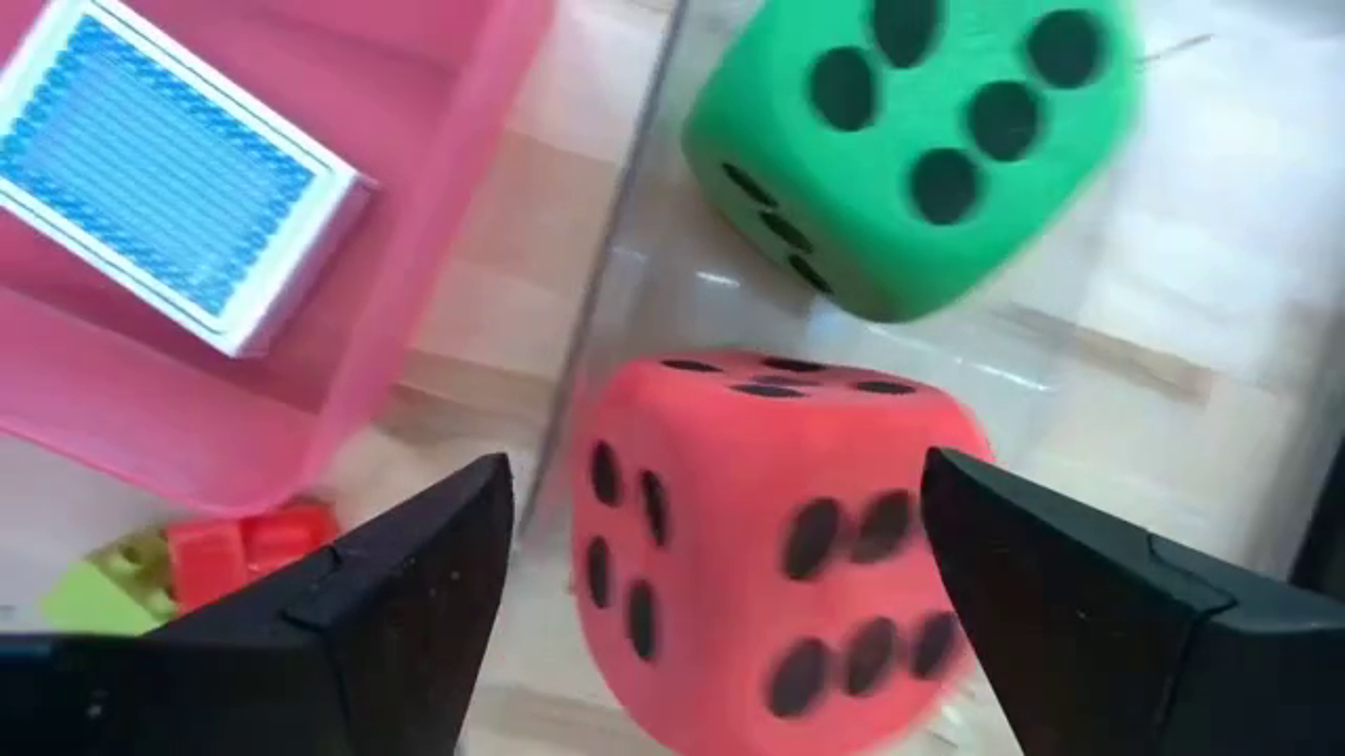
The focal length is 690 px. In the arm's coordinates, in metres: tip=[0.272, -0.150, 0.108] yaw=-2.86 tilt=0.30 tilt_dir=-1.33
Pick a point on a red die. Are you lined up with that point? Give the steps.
Red die: at (768, 534)
Spot straight below the gripper: (722, 460)
Gap right in the image ≈ 0.009 m
Gap up in the image ≈ -0.014 m
Image right, in the arm's axes = (cos(yaw), sin(yaw)) = (cos(-2.86), sin(-2.86)) = (-0.961, -0.278)
Image up, in the arm's axes = (-sin(yaw), cos(yaw)) = (0.278, -0.961)
Move = gap right × image right + gap up × image up = 0.009 × (-0.961, -0.278) + (-0.014) × (0.278, -0.961) = (-0.013, 0.011) m
Target = tip + move = (0.272, -0.150) + (-0.013, 0.011) = (0.259, -0.139) m
Length of the move = √((-0.013)² + 0.011²) = 0.017 m
Lined up (within 0.02 m)? 0.017 < 0.02, so yes
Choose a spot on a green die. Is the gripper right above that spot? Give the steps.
Green die: at (913, 137)
Spot straight below the gripper: (722, 460)
Gap right in the image ≈ 0.042 m
Gap up in the image ≈ 0.067 m
Image right, in the arm's axes = (cos(yaw), sin(yaw)) = (cos(-2.86), sin(-2.86)) = (-0.961, -0.278)
Image up, in the arm's axes = (-sin(yaw), cos(yaw)) = (0.278, -0.961)
Move = gap right × image right + gap up × image up = 0.042 × (-0.961, -0.278) + 0.067 × (0.278, -0.961) = (-0.022, -0.076) m
Target = tip + move = (0.272, -0.150) + (-0.022, -0.076) = (0.250, -0.226) m
Length of the move = √((-0.022)² + (-0.076)²) = 0.079 m
Lined up (within 0.02 m)? 0.079 ≥ 0.02, so no
